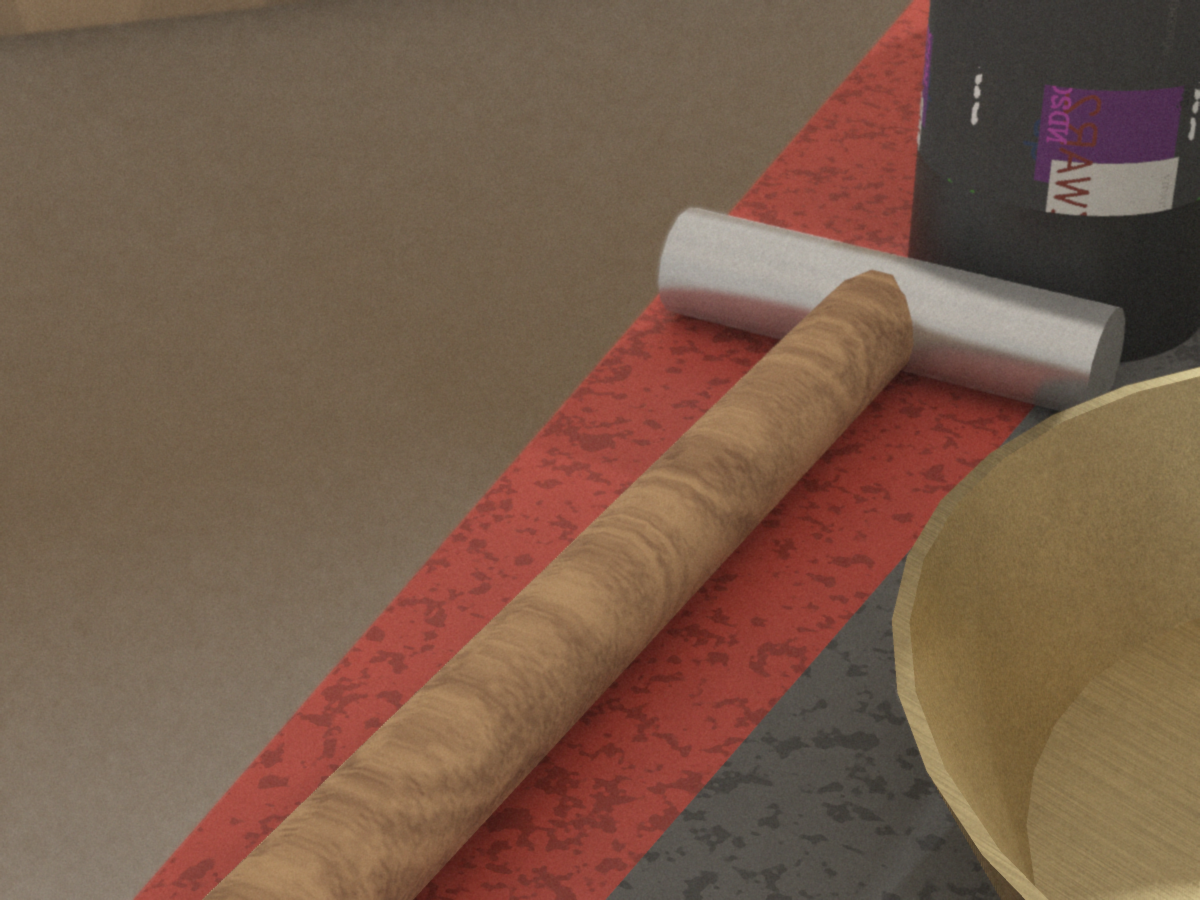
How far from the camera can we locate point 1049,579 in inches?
18.30

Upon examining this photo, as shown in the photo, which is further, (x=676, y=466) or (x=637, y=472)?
(x=637, y=472)

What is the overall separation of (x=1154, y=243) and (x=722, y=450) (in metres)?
0.139

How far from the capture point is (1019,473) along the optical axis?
0.463 m

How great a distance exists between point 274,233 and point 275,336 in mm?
263

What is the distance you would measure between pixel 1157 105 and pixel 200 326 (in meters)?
2.167

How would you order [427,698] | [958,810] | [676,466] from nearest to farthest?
1. [958,810]
2. [427,698]
3. [676,466]

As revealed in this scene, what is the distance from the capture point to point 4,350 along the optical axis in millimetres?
2593

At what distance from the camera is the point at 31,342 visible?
260.9 cm

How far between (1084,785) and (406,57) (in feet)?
9.827

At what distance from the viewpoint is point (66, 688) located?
81.38 inches

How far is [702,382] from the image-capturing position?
22.85 inches

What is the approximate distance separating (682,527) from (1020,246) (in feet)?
0.472

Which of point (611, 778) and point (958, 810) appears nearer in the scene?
point (958, 810)

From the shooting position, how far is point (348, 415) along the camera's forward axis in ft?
8.145

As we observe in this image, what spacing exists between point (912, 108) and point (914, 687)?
1.203 ft

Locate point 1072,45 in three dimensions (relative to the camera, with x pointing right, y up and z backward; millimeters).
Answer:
(107, 92, -549)

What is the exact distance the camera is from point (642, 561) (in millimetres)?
468

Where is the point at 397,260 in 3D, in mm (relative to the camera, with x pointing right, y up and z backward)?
(-234, 219, -2798)

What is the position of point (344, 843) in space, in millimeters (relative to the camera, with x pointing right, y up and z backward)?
(-41, -64, -392)

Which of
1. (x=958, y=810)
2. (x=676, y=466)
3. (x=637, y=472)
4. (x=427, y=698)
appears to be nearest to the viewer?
(x=958, y=810)

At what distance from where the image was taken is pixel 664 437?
0.557 m

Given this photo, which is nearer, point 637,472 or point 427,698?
point 427,698
